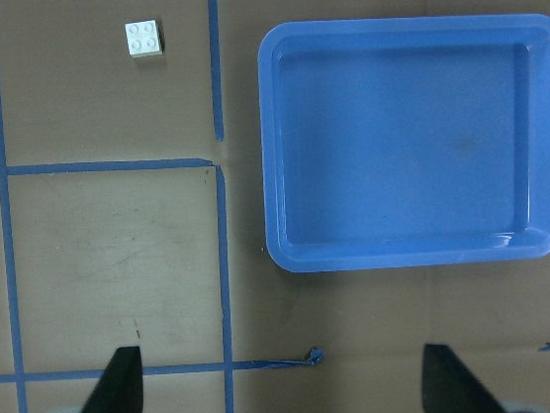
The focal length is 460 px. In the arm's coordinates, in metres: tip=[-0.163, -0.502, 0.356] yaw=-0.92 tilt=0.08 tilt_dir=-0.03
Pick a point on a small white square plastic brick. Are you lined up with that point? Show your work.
Small white square plastic brick: pixel (143, 40)
Spot straight below the gripper: (246, 218)
Gap right in the image ~ -0.107 m
Gap up in the image ~ 0.196 m
Image right, in the arm's axes = (cos(yaw), sin(yaw)) = (cos(-0.92), sin(-0.92)) = (0.606, -0.796)
Image up, in the arm's axes = (-sin(yaw), cos(yaw)) = (0.796, 0.606)
Move = gap right * image right + gap up * image up = -0.107 * (0.606, -0.796) + 0.196 * (0.796, 0.606) = (0.091, 0.204) m
Target = tip + move = (-0.163, -0.502) + (0.091, 0.204) = (-0.072, -0.298) m
Length of the move = sqrt(0.091**2 + 0.204**2) = 0.223 m
Lined up (within 0.02 m)? 0.223 >= 0.02, so no
